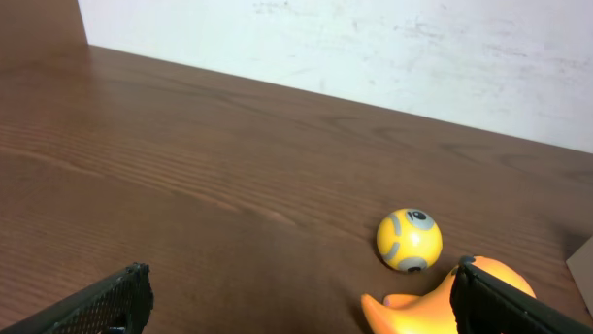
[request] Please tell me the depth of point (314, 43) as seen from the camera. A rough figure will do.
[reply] roughly 0.57 meters
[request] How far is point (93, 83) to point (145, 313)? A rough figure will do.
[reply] roughly 0.56 meters
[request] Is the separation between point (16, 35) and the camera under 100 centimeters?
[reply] yes
